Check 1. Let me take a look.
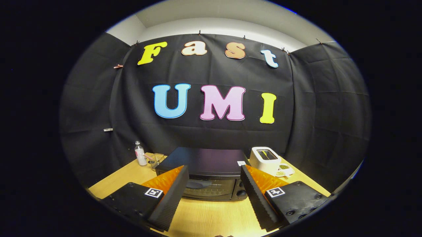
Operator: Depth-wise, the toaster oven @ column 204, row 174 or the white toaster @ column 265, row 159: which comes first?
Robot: The toaster oven
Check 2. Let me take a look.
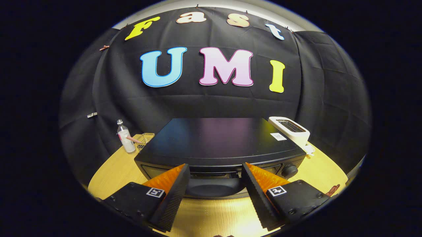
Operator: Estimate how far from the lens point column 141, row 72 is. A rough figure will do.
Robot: ~0.51 metres
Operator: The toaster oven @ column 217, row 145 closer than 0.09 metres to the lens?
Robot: No
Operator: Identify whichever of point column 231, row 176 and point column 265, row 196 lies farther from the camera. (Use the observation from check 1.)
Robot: Point column 231, row 176
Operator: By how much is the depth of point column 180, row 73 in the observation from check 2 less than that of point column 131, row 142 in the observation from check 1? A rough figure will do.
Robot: 0.17 metres
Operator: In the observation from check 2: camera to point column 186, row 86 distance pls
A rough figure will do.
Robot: ~0.61 metres
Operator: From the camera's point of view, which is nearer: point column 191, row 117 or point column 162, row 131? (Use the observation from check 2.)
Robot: Point column 162, row 131
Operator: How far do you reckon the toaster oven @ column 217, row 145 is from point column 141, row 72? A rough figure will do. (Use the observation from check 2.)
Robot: ~0.72 metres
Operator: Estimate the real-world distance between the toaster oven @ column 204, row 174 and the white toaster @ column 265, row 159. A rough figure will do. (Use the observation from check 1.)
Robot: ~0.30 metres
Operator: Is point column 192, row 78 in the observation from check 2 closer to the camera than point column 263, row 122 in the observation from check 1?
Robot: Yes
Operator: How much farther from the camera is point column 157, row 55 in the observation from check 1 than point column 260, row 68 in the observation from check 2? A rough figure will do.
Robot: 0.10 metres
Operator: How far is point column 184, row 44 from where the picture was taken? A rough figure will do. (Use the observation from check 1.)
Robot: ~0.74 metres
